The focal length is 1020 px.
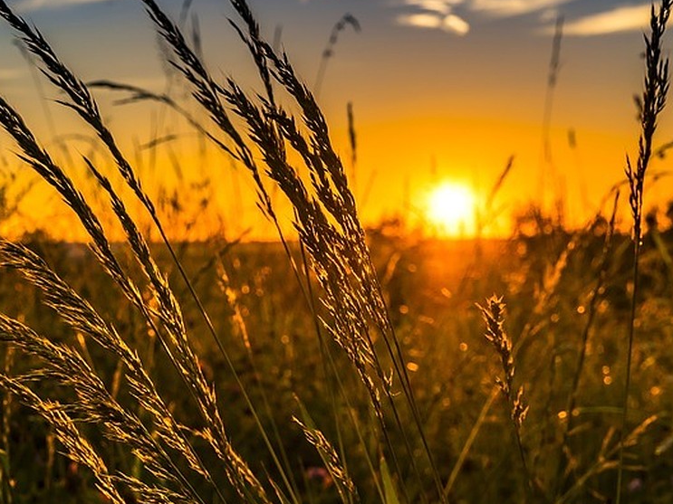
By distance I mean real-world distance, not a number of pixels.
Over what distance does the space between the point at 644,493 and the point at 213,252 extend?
1681 millimetres

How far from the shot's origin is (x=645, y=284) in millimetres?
10395

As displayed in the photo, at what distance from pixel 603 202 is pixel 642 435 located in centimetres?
157

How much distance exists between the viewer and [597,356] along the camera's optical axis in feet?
14.9

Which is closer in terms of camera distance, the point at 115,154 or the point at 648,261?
the point at 115,154

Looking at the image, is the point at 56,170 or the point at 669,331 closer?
the point at 56,170

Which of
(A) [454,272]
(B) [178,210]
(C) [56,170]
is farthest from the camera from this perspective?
(A) [454,272]

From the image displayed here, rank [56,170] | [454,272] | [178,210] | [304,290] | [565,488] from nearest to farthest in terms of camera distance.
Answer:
1. [56,170]
2. [304,290]
3. [565,488]
4. [178,210]
5. [454,272]

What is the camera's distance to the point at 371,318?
123 centimetres

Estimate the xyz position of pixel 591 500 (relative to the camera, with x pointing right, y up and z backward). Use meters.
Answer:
(0.80, -0.78, -3.24)

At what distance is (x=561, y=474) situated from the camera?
3.29m

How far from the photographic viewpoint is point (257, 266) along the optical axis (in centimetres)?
632

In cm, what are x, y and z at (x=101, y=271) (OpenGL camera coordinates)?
(-100, -8, -441)

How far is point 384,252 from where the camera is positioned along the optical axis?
5648 mm

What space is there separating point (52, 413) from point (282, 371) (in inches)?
104

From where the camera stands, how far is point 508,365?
1354 mm

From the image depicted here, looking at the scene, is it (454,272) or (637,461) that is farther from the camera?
(454,272)

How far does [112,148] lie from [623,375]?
333cm

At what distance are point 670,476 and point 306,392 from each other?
53.1 inches

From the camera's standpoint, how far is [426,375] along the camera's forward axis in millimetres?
3966

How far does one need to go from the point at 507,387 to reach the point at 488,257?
321 centimetres

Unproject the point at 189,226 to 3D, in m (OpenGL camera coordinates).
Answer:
(-0.62, 0.11, -4.35)

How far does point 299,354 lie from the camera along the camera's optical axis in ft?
14.5
